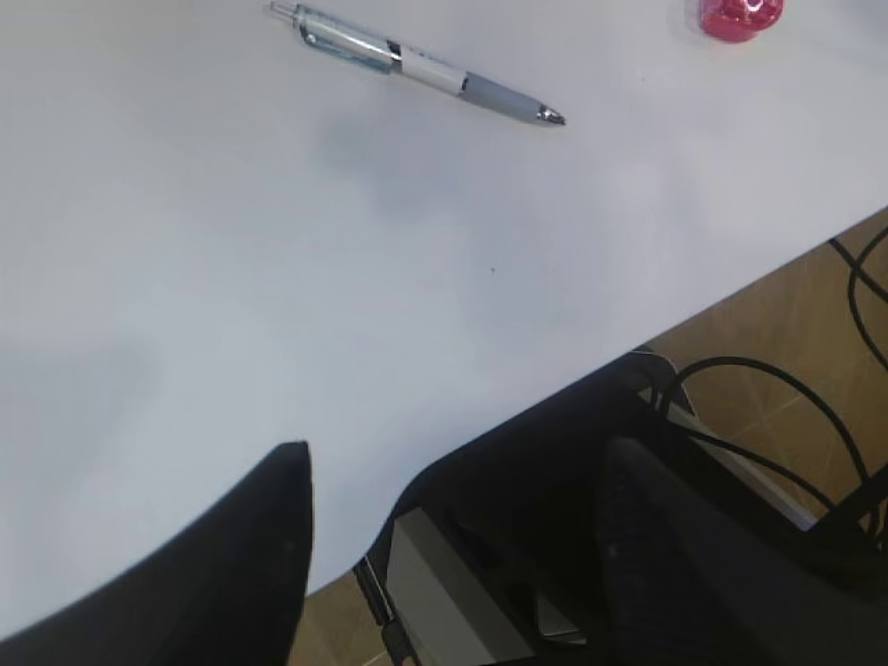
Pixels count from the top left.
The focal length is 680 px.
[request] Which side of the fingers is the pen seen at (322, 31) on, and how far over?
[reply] 6.1 cm left.
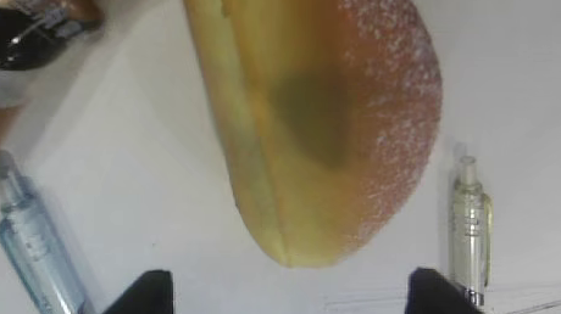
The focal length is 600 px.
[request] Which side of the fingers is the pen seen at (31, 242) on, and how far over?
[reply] 8.1 cm left.
